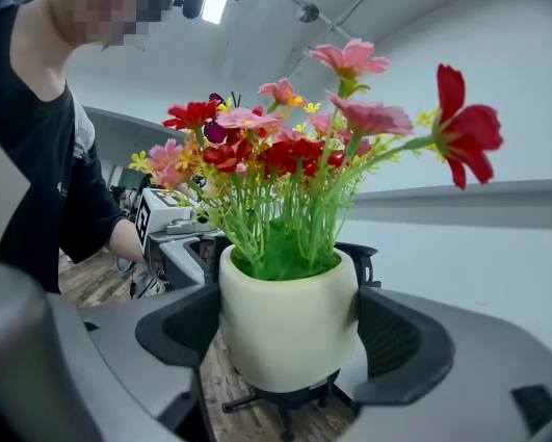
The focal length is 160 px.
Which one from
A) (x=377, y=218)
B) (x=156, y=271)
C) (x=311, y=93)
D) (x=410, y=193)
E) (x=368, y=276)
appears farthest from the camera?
(x=311, y=93)

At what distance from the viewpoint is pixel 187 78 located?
1.720 metres

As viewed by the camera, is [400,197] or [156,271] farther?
[400,197]

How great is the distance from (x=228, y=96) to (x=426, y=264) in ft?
10.199

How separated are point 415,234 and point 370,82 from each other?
129.4 cm

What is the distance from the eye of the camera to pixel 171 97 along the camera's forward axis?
173.8cm

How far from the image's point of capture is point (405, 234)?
0.745 meters

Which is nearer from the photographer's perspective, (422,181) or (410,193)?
(422,181)

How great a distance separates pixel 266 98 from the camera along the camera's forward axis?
2264 millimetres

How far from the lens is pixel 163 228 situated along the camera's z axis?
0.587ft

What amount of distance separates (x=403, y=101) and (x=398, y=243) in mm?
932

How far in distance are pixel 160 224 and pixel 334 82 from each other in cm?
217.7

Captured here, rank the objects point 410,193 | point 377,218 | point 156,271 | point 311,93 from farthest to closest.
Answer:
point 311,93 > point 377,218 > point 410,193 > point 156,271

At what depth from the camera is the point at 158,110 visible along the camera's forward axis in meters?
1.726

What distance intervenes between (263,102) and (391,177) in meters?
2.509

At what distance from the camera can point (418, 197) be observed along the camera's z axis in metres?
0.688

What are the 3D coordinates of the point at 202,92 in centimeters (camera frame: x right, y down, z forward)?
(-118.7, -195.9, 189.3)

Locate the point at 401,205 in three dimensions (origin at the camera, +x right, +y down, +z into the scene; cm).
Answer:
(77.3, -8.8, 79.5)

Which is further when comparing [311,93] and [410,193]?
[311,93]

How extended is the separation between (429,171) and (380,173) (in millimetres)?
297

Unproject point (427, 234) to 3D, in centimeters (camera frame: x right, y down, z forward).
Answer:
(80.8, 8.6, 62.9)

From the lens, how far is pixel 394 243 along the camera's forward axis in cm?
80.2

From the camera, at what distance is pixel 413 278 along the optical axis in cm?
65.9
